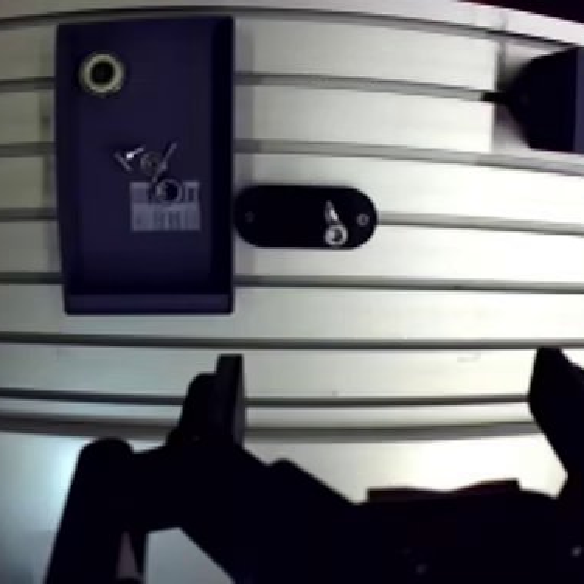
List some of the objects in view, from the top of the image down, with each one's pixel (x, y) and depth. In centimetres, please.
brass ring: [100, 73]; 39.2 cm
metal screw: [154, 165]; 41.6 cm
metal screw: [168, 190]; 42.0 cm
black oval plate: [292, 216]; 42.8 cm
metal screw: [334, 235]; 43.0 cm
dark blue tray: [129, 246]; 43.2 cm

